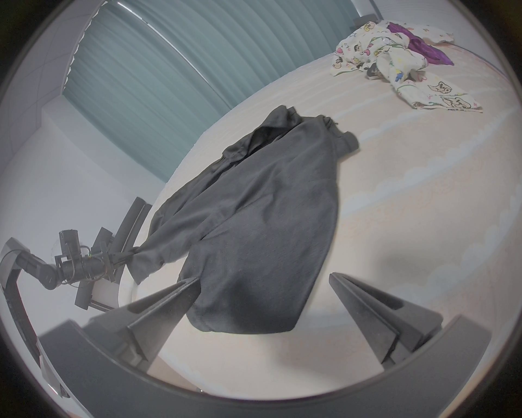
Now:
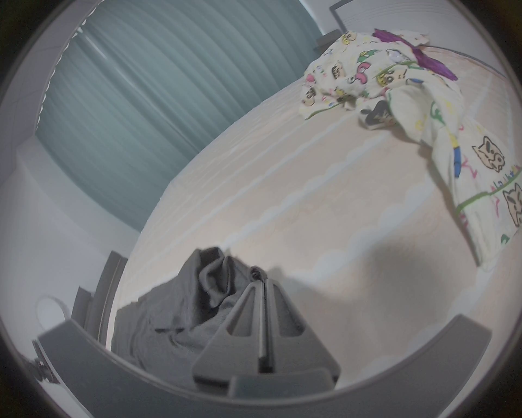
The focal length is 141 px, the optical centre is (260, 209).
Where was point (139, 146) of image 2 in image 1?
[174, 100]
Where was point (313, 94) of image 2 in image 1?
[340, 61]
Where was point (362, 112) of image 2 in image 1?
[364, 69]
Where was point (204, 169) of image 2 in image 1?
[248, 111]
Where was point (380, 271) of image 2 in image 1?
[361, 111]
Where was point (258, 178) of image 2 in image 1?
[301, 101]
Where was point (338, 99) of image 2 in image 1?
[357, 65]
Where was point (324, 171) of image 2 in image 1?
[340, 93]
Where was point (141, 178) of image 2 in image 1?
[173, 131]
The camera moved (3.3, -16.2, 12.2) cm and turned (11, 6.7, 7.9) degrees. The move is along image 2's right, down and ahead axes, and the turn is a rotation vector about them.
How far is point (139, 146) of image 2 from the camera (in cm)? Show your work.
Same point in image 1: (174, 100)
Lens distortion: too large to triangulate
Depth by eye ≈ 110.4 cm
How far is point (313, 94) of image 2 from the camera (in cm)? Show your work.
Same point in image 1: (340, 61)
Lens distortion: too large to triangulate
Depth by eye ≈ 23.0 cm
